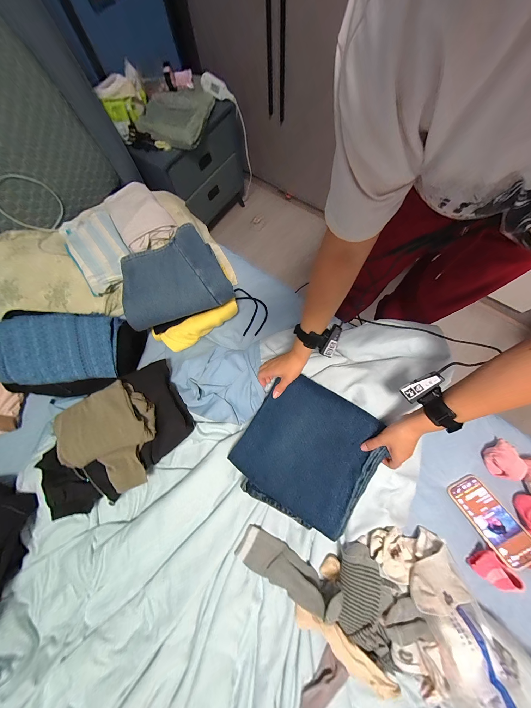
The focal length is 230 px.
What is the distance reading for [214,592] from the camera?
49.9 cm

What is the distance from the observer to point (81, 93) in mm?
711

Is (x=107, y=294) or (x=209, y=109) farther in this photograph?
(x=209, y=109)

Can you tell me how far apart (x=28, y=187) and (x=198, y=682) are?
1.28 meters

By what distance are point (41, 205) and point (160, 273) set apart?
1.791 feet

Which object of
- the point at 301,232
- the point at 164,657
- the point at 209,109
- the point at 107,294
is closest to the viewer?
the point at 164,657

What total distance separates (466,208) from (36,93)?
104.9 cm

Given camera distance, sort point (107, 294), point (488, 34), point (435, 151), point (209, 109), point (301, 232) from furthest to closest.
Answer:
point (301, 232) → point (209, 109) → point (107, 294) → point (435, 151) → point (488, 34)

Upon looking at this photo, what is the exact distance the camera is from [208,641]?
0.48 metres

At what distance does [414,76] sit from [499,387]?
37.9 centimetres

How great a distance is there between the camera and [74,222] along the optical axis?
723 mm

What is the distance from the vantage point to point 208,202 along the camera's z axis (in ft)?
3.94

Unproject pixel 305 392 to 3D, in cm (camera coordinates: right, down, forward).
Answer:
(9.3, 8.8, 54.0)

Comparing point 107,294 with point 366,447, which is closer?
point 366,447

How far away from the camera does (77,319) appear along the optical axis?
1.897 feet

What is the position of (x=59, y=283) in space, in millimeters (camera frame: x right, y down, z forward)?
(-604, -207, 684)

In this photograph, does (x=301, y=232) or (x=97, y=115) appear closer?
(x=97, y=115)

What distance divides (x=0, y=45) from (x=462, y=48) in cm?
96.6

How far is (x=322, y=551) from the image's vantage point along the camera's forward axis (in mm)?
511

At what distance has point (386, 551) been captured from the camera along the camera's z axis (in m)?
0.45

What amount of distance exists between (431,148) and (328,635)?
738mm

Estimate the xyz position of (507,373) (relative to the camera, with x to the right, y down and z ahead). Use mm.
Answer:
(342, 28, 330)

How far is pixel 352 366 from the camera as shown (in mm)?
576
